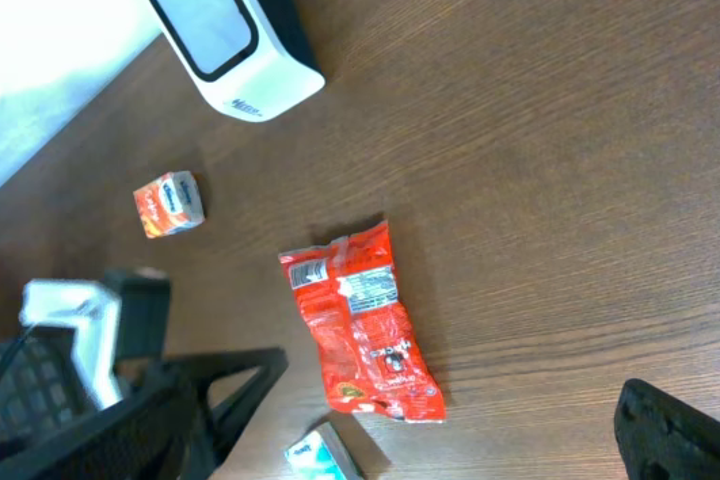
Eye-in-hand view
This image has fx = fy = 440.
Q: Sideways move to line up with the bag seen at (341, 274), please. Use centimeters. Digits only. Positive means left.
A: 5
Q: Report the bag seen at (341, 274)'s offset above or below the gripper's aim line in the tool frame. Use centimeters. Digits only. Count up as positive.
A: -10
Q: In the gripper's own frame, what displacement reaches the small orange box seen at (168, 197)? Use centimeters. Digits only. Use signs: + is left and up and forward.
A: (24, -7, 35)
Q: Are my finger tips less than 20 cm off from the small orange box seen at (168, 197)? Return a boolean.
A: False
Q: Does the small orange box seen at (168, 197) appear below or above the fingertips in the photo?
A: Above
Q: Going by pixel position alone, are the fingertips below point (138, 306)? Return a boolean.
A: True
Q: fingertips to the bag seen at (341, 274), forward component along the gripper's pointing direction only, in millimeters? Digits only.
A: 235
